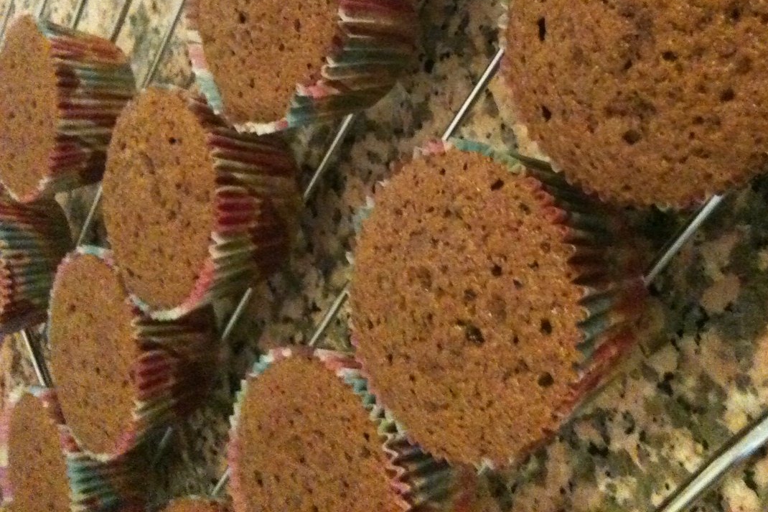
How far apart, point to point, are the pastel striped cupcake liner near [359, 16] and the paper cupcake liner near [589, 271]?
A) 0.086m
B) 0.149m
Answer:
A) 0.086m
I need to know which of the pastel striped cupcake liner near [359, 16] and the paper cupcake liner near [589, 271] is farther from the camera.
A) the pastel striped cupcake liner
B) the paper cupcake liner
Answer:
A) the pastel striped cupcake liner
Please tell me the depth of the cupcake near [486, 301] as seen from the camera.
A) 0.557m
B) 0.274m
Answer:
B) 0.274m
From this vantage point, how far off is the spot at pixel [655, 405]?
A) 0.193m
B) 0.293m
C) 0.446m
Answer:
B) 0.293m
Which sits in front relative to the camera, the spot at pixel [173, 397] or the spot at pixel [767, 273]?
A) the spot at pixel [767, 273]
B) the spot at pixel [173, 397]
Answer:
A) the spot at pixel [767, 273]
